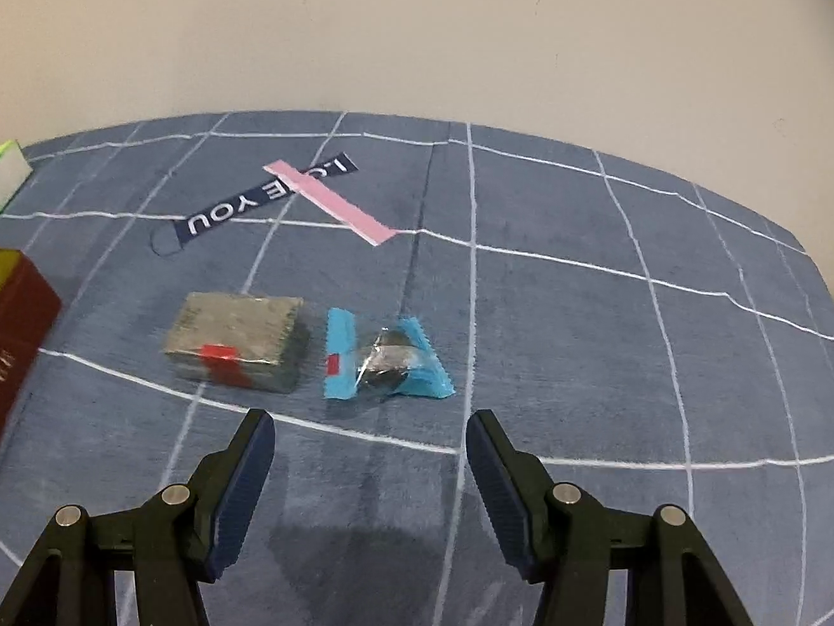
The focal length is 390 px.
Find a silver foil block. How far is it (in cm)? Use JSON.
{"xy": [235, 346], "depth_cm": 15.9}
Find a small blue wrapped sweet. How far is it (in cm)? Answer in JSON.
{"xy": [387, 358], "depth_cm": 15.8}
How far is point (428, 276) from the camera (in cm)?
21.5
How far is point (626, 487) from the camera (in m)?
0.139
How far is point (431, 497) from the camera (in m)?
0.145
